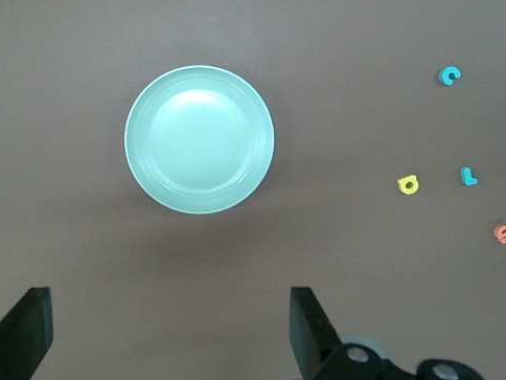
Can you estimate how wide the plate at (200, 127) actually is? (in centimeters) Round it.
The span of the plate at (200, 127) from edge to edge is 20 cm.
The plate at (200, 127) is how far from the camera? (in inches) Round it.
The distance between the lens and the plate at (200, 127) is 22 in.
